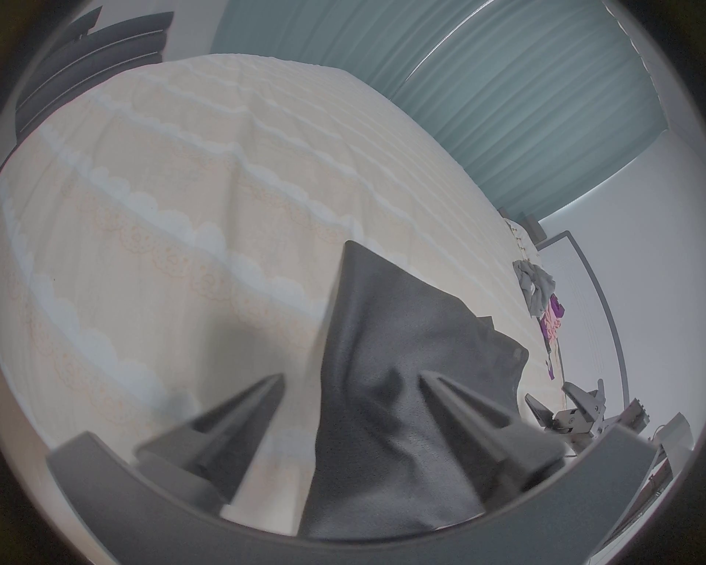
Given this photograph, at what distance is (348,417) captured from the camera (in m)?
0.093

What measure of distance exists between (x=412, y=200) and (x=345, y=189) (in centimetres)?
12.7

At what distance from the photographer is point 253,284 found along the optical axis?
9.7 centimetres

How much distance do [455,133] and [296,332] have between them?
167.6 centimetres

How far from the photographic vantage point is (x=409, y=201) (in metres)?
0.250

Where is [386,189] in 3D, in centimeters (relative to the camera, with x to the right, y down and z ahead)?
(4.3, -11.8, 22.6)

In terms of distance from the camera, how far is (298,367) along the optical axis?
94 millimetres

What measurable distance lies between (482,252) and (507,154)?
4.784 ft

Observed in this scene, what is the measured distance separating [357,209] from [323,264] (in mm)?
77

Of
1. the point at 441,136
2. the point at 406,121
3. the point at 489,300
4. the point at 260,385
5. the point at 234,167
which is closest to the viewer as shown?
the point at 260,385

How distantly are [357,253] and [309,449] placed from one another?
13.1 cm

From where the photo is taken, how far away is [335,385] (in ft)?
0.325

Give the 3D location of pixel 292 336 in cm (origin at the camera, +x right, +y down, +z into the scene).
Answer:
(-3.2, 2.9, 9.9)

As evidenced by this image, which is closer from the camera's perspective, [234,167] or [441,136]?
[234,167]

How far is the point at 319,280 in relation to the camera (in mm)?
122

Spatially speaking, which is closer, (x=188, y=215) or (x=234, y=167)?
(x=188, y=215)

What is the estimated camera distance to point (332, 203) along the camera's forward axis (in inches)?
6.21

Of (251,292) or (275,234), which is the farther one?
(275,234)

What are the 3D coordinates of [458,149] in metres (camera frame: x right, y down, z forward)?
(0.811, -1.018, 1.156)

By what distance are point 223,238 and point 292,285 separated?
1.95 inches

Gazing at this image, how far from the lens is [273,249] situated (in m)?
0.111

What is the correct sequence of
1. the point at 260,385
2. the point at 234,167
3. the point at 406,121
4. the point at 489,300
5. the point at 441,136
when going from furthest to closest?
1. the point at 441,136
2. the point at 406,121
3. the point at 489,300
4. the point at 234,167
5. the point at 260,385

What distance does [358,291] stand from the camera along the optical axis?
131 millimetres
